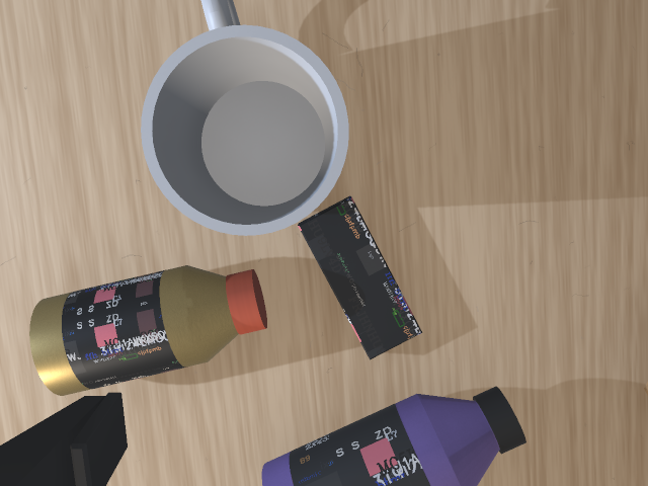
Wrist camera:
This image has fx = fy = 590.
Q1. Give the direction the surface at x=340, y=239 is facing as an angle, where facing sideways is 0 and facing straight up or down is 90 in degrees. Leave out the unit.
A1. 90

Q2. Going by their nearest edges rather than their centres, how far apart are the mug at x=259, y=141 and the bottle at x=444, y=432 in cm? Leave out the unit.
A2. 11

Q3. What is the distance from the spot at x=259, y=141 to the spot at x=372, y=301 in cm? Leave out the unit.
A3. 10

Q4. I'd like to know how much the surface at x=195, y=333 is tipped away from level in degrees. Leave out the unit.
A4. 31

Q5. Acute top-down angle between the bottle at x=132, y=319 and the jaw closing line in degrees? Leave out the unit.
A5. 12

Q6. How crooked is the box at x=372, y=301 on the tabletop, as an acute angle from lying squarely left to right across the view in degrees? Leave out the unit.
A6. 62

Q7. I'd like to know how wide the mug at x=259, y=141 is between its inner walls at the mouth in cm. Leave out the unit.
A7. 7

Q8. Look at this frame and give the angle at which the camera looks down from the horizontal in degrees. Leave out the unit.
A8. 83

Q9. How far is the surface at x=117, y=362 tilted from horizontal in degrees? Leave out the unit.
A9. 24

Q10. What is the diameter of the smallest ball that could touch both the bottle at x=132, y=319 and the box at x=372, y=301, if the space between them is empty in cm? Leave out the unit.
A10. 3

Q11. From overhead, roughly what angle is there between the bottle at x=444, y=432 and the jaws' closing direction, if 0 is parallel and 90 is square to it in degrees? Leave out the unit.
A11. 24

